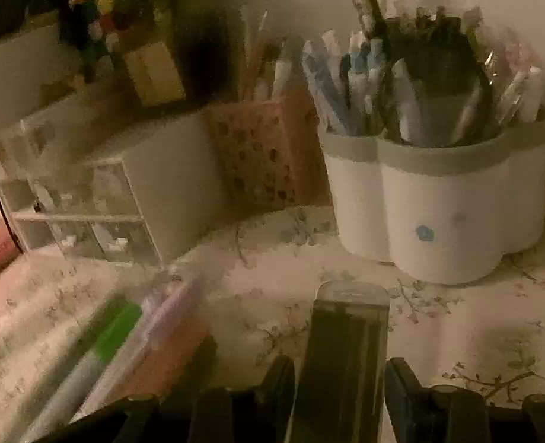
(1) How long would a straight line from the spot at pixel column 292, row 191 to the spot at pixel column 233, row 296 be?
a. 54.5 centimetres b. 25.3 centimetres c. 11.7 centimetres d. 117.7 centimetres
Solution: c. 11.7 centimetres
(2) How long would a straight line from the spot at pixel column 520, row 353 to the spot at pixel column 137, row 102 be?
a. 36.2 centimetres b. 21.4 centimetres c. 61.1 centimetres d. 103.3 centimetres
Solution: a. 36.2 centimetres
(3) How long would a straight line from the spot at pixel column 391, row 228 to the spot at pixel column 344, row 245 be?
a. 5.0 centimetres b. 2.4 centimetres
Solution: a. 5.0 centimetres
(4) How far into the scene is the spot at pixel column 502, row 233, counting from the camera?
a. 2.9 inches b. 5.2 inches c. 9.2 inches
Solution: c. 9.2 inches
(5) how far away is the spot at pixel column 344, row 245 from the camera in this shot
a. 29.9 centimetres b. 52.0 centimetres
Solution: a. 29.9 centimetres
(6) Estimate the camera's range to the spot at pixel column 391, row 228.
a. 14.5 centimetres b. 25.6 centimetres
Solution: b. 25.6 centimetres
